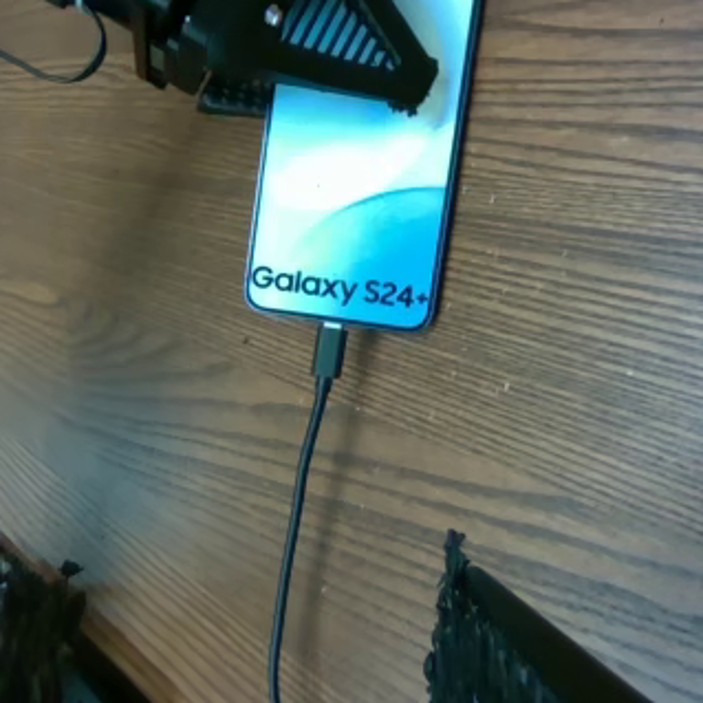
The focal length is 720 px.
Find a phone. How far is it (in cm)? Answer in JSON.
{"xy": [360, 166], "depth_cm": 29.1}
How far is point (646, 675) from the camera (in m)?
0.223
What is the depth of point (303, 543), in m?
0.328
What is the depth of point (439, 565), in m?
0.277
